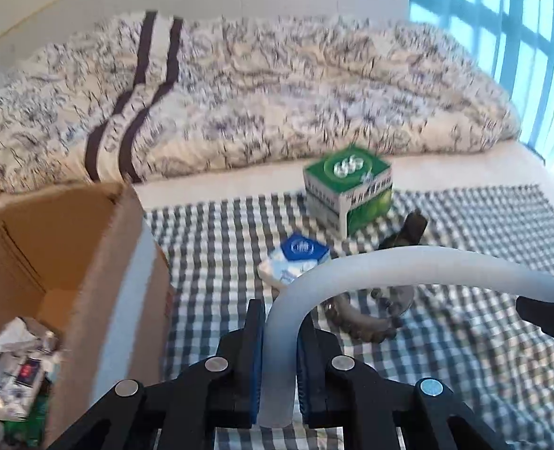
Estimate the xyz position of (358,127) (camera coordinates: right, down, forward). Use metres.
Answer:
(0.145, -0.175, 0.486)

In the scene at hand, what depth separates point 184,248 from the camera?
36.4 cm

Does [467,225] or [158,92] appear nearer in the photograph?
[467,225]

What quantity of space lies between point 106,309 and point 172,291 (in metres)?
0.16

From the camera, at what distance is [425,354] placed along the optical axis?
238 mm

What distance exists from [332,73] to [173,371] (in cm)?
72.5

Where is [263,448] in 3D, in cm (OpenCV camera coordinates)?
(-1.1, 18.3, 18.7)

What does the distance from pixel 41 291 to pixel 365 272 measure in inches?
16.24

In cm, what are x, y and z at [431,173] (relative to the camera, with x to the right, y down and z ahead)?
(27.7, -9.5, 46.8)

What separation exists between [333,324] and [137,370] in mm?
188

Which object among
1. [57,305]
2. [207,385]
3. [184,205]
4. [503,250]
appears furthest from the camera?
[184,205]

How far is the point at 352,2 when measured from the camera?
3.029 feet

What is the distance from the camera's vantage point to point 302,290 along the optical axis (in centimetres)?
9.8

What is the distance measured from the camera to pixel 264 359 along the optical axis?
9.5 cm

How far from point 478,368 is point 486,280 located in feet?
0.68

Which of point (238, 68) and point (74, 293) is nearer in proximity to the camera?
point (74, 293)

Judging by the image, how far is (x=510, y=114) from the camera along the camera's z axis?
0.47 m

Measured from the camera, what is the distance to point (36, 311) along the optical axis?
0.28 metres

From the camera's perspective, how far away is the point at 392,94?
0.54 meters

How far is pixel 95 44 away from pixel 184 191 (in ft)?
1.99

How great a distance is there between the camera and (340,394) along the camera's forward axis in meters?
0.07

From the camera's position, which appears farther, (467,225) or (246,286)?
(467,225)

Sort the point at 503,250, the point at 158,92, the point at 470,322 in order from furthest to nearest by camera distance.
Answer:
1. the point at 158,92
2. the point at 503,250
3. the point at 470,322
